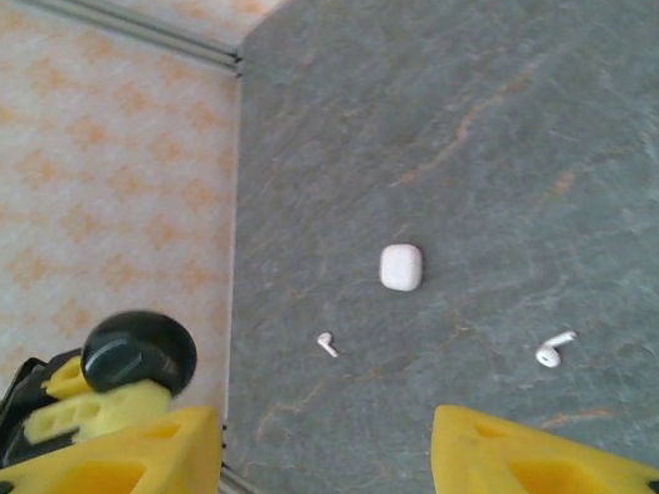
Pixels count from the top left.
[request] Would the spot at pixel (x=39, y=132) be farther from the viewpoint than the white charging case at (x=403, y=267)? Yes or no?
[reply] yes
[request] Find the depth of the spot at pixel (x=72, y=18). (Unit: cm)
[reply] 74.4 cm
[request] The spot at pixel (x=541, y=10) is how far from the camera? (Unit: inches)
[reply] 15.8 in
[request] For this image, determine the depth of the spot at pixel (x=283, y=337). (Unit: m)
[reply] 0.663 m
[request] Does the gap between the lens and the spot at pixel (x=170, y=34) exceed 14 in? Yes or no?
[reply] yes
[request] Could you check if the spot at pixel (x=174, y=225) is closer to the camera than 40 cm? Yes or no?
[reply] no
